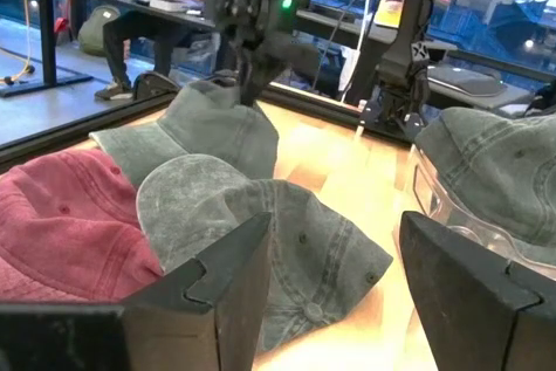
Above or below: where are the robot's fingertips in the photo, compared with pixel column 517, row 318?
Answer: In the photo, the robot's fingertips are above pixel column 517, row 318.
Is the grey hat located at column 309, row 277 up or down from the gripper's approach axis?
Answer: The gripper should go down.
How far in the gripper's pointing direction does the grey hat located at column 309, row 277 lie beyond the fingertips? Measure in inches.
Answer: Roughly 6.7 in.
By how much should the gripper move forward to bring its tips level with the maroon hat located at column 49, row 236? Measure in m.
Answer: 0.114 m or so.
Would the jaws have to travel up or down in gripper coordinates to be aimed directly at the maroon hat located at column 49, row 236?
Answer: It's down.
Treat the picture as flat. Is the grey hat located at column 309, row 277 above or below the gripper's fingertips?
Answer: The grey hat located at column 309, row 277 appears below the gripper's fingertips in the picture.
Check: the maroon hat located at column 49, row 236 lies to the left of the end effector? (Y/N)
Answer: Y.
